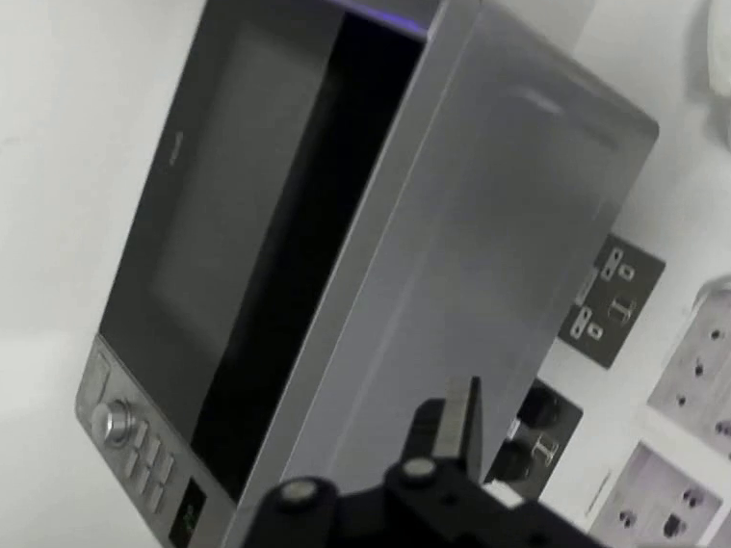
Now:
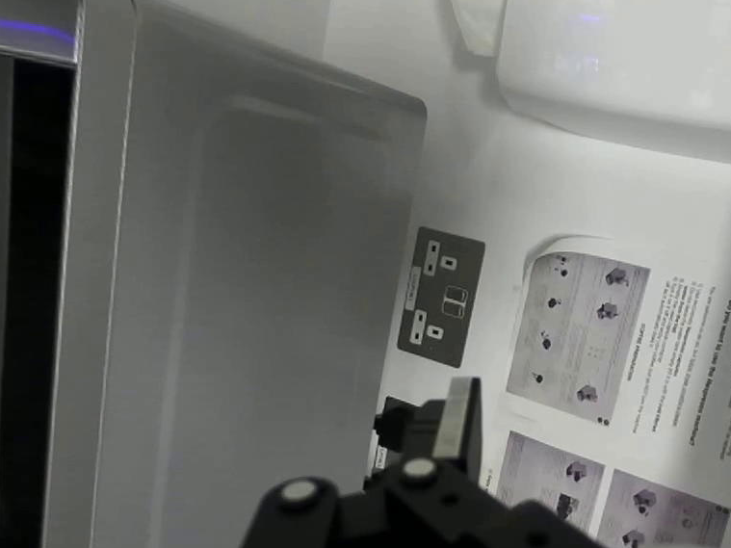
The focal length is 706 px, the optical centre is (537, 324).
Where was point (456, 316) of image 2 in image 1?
[618, 322]
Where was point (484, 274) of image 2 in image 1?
[657, 291]
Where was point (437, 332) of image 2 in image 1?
[597, 332]
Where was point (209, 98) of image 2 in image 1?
[503, 85]
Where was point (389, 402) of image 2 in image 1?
[536, 381]
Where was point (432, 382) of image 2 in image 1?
[577, 375]
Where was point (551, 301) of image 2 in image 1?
[715, 333]
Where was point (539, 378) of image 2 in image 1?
[682, 401]
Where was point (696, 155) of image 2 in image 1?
out of view
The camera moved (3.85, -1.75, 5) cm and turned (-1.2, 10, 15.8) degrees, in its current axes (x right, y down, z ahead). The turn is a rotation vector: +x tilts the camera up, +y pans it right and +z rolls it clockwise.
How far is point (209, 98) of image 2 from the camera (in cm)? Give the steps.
Match in image 1: (503, 85)
Lens distortion: small
Without the rotation = (503, 85) rotated by (1.2, -10, -15.8) degrees = (309, 97)
Disparity in x = 309 − 209 = 100 px
Pixels from centre = 309 − 537 = -228 px
Depth = (focal length × move right − pixels from centre × move ahead) ÷ disparity = (706 × 3.85 − (-228) × 5) ÷ 100 = (2718.1 − (-1140)) ÷ 100 = 3858.1 ÷ 100 = 38.6 cm
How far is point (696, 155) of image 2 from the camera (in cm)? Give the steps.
Match in image 1: out of view, so can't triangulate
Depth ≈ 66.6 cm
